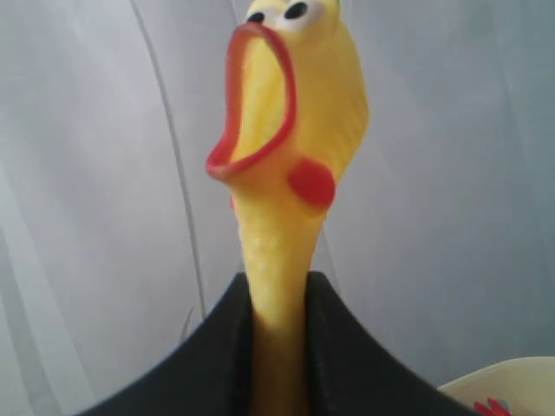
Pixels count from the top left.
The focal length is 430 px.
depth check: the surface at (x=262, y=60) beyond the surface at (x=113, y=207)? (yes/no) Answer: no
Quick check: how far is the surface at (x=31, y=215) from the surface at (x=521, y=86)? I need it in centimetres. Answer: 53.5 cm
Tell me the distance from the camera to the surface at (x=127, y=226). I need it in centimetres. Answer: 40.0 cm
